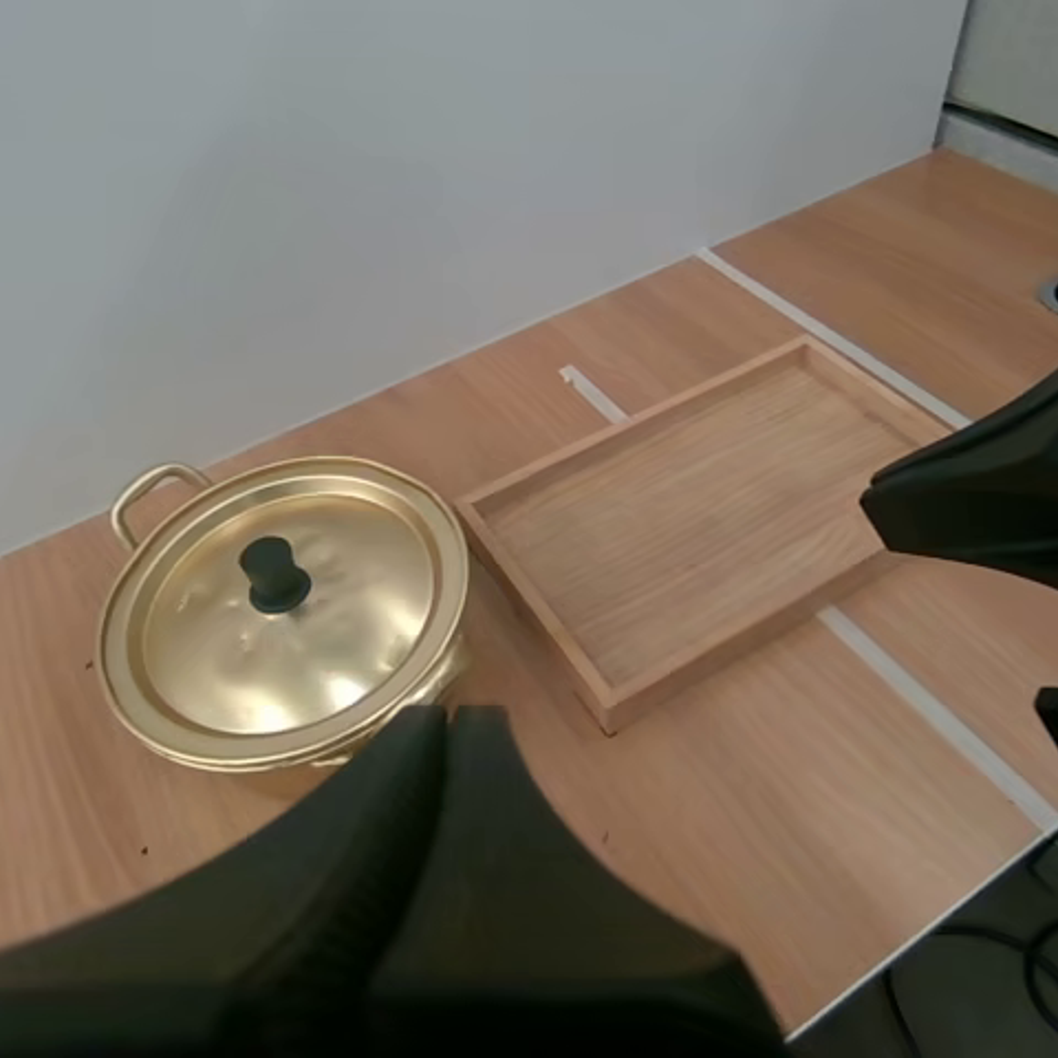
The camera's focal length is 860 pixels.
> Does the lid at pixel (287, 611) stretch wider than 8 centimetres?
yes
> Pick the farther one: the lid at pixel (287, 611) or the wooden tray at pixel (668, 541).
the wooden tray
